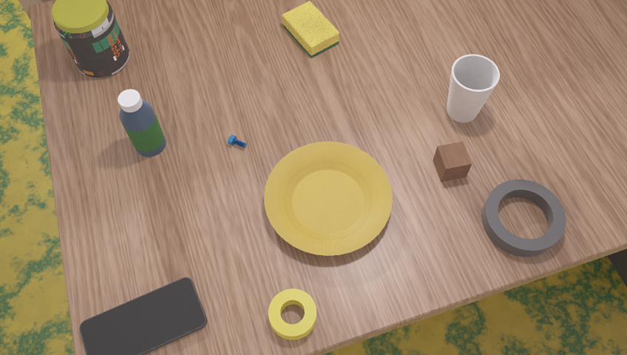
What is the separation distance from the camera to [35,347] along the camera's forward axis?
1426 millimetres

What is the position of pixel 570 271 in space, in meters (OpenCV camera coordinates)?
(0.669, 0.244, 1.508)

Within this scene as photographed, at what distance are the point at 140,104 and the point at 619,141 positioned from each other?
0.717 metres

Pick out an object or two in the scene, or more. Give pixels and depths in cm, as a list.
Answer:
- jar [91, 35]: 87.6 cm
- phone [146, 322]: 75.4 cm

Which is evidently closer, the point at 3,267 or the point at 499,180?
the point at 499,180

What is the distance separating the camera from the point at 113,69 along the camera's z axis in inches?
37.44

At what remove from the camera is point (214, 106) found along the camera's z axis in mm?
931

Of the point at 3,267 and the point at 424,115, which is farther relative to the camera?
the point at 3,267

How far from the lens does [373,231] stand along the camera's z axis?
0.802 meters

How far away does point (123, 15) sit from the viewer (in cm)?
103.0

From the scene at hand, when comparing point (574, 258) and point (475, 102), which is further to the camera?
point (475, 102)

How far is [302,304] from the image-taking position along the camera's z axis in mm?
753

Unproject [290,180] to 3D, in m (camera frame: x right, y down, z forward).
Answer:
(-0.034, 0.004, 0.853)

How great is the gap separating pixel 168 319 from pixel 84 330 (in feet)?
0.353

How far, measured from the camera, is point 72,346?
142.6 cm

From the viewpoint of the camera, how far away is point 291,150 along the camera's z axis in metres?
0.889

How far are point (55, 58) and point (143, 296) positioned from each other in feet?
1.539

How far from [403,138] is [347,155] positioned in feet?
0.322
